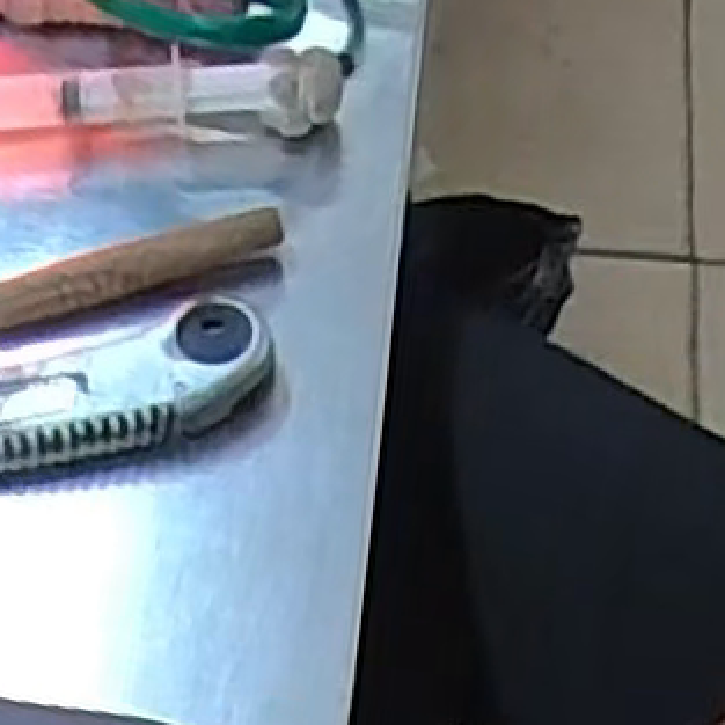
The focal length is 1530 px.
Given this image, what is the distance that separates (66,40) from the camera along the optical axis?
57.4cm

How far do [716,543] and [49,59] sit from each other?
0.306 m

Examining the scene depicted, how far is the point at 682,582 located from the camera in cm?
57.5

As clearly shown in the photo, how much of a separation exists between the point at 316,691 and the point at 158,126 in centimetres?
21.7

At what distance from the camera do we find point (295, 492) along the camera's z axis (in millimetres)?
464

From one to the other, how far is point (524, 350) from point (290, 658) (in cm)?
19.3

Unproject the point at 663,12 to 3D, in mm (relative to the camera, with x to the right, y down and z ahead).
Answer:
(347, -403, 1787)

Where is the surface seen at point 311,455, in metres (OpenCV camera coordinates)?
(-0.016, 0.029, 0.475)

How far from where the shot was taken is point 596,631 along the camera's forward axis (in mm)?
590

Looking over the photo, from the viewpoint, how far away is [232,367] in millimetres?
460

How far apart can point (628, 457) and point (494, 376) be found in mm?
58

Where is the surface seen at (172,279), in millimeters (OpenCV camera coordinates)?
(-61, -27, 495)

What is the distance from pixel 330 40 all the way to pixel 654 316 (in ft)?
3.168

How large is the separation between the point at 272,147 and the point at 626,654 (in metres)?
0.236

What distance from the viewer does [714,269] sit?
5.039 ft

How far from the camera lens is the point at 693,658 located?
0.585 meters

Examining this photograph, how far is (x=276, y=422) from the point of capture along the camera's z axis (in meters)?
0.479

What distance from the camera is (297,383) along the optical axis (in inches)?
19.11
